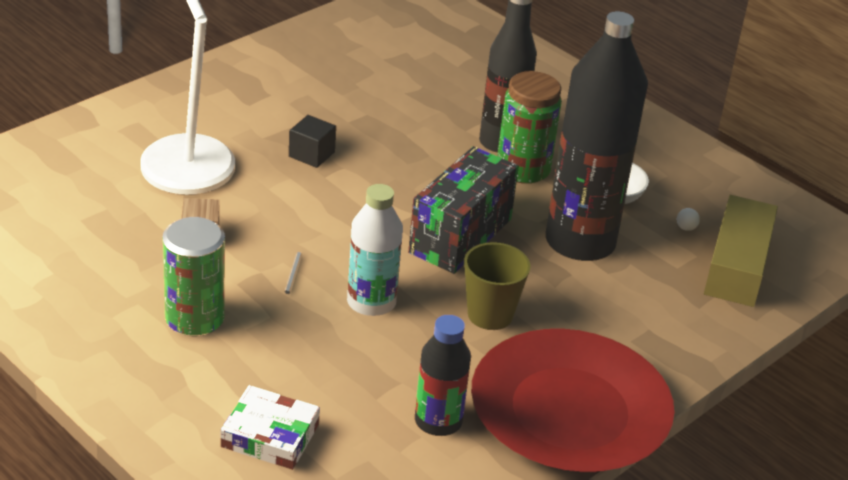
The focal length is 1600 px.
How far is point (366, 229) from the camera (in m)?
1.747
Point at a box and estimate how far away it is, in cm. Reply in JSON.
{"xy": [270, 427], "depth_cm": 162.6}
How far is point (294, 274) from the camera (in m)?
1.851
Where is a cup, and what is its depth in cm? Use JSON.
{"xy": [494, 283], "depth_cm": 175.5}
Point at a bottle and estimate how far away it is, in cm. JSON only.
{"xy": [443, 378], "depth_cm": 162.1}
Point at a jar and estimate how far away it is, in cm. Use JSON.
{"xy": [530, 124], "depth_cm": 197.4}
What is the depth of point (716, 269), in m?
1.864
